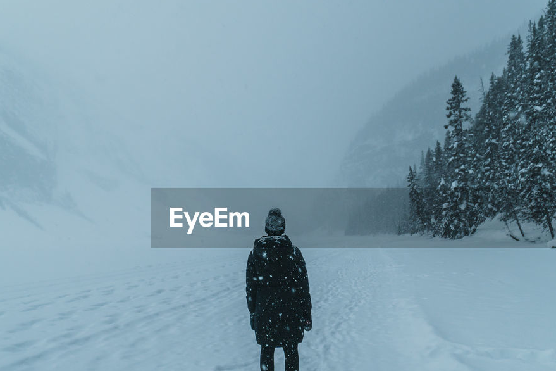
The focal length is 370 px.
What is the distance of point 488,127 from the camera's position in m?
43.5

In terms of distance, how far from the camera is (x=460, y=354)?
549 centimetres

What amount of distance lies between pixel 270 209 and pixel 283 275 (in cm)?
89

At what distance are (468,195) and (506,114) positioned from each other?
334 inches

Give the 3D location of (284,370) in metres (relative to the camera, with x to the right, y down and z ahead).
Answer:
(0.09, 2.83, 5.46)

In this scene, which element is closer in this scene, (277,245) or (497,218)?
(277,245)

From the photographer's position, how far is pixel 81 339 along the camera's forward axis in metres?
6.50

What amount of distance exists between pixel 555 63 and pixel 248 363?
4140cm

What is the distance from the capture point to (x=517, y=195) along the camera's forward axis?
33976mm

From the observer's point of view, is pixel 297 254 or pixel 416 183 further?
pixel 416 183

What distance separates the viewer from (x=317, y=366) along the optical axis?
18.7 feet

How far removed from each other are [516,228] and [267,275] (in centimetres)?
4297

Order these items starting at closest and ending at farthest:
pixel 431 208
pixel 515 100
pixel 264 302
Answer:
pixel 264 302, pixel 515 100, pixel 431 208

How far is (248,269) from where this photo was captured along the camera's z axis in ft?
15.7

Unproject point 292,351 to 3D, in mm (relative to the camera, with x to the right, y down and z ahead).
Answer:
(179, 2106, 4527)

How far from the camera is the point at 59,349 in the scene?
5926 mm

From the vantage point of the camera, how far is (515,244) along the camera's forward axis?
109 feet

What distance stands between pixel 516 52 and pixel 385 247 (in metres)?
29.5

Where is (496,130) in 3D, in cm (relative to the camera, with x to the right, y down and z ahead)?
(2418, -582, 4253)

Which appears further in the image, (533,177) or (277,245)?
(533,177)

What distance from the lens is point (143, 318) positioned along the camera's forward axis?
8.19 meters

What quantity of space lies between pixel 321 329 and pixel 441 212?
4645cm

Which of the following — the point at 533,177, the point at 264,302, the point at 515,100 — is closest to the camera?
the point at 264,302
